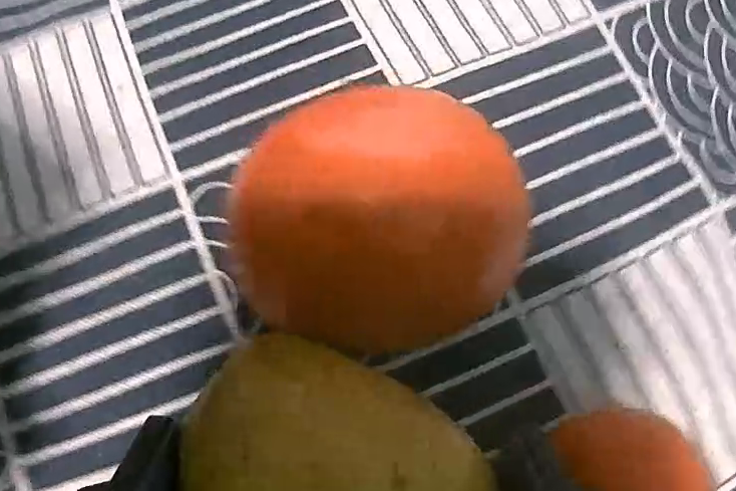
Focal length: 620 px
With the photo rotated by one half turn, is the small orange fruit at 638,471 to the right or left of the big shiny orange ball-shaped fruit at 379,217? left
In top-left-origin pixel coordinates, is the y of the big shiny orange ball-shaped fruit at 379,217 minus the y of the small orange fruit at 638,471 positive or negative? negative
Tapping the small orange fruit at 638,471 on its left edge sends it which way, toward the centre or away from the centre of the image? away from the centre
